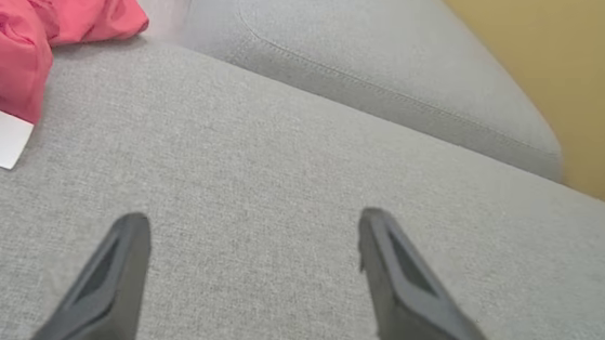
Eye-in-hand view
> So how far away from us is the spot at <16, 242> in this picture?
Looks like 8.2 inches.
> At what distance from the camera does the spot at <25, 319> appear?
Somewhere near 7.4 inches.
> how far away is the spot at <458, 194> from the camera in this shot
The depth is 16.4 inches.
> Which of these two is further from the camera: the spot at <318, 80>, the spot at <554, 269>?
The spot at <318, 80> is farther.
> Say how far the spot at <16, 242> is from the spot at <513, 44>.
Roughly 42.4 inches.
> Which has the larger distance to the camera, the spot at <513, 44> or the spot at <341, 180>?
The spot at <513, 44>, it's more distant.
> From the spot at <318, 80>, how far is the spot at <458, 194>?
That's roughly 11.8 inches.
